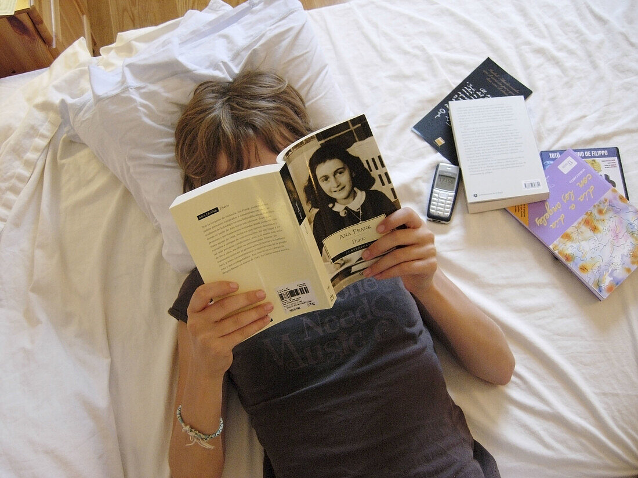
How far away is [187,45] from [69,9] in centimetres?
72

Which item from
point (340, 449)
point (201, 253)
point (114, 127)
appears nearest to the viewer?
point (201, 253)

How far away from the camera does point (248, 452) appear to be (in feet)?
2.97

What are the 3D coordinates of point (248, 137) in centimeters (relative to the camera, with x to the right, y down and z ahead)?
(-11, -16, 78)

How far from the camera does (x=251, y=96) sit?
2.75ft

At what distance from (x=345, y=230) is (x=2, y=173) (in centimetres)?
79

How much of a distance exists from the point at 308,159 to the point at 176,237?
444 mm

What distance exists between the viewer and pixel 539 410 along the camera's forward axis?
913mm

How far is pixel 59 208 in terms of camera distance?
40.7 inches

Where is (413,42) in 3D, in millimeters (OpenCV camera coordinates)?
(252, -524, 1276)

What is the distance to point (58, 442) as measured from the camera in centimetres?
83

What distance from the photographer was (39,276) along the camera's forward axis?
95 cm

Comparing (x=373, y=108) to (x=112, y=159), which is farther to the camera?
(x=373, y=108)

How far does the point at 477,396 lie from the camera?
3.05 ft

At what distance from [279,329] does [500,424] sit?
465 millimetres

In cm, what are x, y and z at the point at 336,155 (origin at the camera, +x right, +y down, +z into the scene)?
(2, -11, 65)

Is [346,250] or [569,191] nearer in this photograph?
[346,250]

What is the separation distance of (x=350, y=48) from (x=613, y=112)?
2.21ft

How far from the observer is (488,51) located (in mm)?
1262

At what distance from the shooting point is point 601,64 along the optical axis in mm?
1213

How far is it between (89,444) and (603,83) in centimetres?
139

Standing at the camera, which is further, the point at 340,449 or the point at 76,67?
the point at 76,67

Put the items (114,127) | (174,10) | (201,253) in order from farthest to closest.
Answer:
(174,10)
(114,127)
(201,253)
